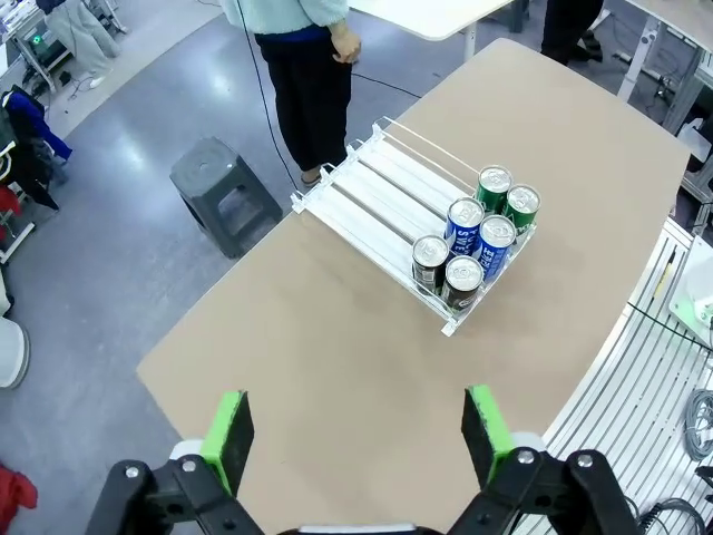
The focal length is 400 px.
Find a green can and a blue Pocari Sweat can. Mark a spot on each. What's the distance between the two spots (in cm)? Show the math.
Green can: pixel (496, 178), depth: about 57.0 cm
Blue Pocari Sweat can: pixel (466, 212), depth: about 55.2 cm
Offset in the image plane: about 7.8 cm
Depth offset = 57.0 - 55.2 = 1.8 cm
Total distance = sqrt(offset in the image plane^2 + depth offset^2) = sqrt(7.8^2 + 1.8^2) = 8.0 cm
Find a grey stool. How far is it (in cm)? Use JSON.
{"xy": [212, 172], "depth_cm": 146.9}
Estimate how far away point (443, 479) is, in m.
0.538
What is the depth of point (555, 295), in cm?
62.7
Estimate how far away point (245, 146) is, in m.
2.076
